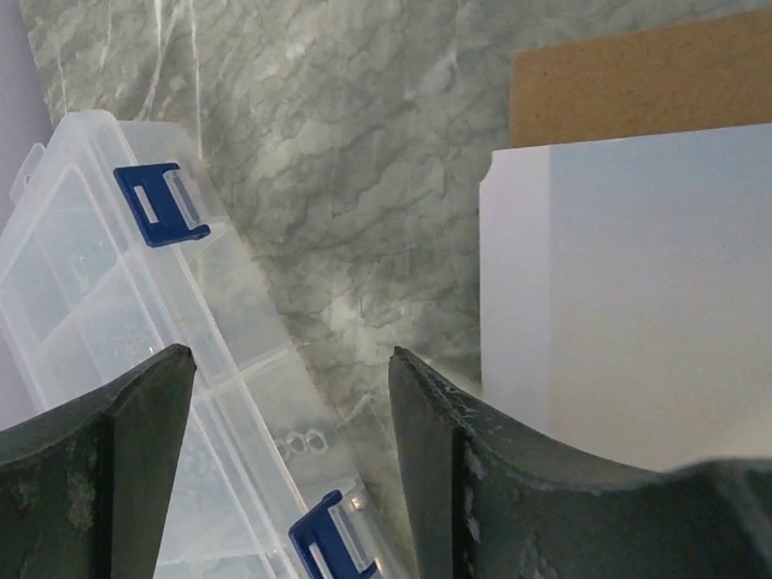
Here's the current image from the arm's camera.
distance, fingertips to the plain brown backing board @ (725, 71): 115 millimetres.
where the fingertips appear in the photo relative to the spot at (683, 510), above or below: Above.
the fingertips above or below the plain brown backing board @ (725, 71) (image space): Below.
